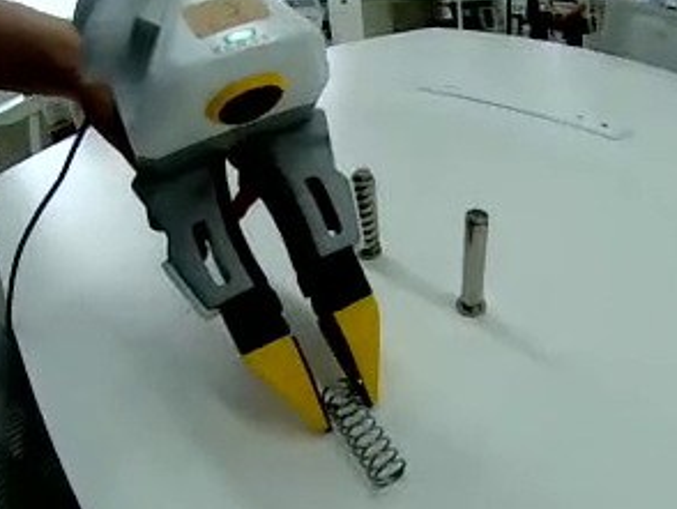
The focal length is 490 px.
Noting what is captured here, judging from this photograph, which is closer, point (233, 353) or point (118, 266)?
point (233, 353)

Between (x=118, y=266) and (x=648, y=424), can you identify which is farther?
(x=118, y=266)

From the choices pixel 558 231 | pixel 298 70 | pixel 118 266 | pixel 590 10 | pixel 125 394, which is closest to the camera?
pixel 298 70

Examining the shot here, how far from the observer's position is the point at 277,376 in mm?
190

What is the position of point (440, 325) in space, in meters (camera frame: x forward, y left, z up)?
(0.250, -0.054, -0.037)

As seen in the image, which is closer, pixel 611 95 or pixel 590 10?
pixel 611 95

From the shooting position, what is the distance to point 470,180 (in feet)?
1.287

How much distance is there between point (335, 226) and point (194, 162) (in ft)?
0.212

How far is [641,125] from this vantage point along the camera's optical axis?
1.673 feet

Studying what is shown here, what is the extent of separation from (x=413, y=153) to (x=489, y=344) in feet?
0.856

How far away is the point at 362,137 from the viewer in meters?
0.507

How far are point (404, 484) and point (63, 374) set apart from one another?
0.680 feet

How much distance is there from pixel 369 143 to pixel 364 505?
0.381 meters

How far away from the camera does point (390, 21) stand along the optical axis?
3694 mm

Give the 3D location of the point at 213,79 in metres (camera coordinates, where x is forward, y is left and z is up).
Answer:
(0.135, 0.037, 0.053)

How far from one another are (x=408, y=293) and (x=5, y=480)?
0.246m

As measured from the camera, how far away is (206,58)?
0.131 m

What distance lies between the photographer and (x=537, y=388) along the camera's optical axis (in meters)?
0.206

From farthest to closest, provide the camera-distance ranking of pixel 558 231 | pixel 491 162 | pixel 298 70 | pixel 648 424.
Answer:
pixel 491 162
pixel 558 231
pixel 648 424
pixel 298 70

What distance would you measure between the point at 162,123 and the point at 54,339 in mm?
211

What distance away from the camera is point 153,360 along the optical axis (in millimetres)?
252

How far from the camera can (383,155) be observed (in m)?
0.454

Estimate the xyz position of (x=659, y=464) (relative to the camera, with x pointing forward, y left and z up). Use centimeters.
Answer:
(16.0, -13.8, -8.4)
